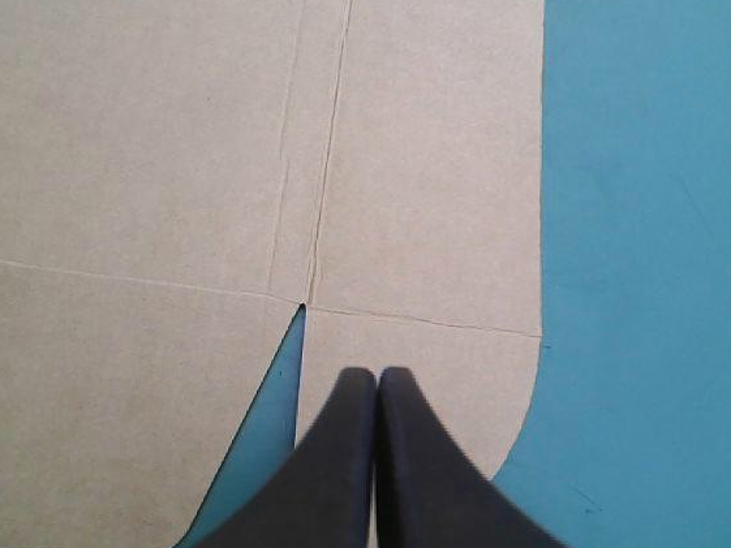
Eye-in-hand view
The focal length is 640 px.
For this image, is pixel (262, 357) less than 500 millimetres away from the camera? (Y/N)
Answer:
Y
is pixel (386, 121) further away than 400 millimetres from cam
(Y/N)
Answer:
N
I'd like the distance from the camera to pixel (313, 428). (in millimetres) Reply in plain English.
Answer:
The depth of pixel (313, 428) is 95 millimetres.
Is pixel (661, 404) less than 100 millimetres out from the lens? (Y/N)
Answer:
N
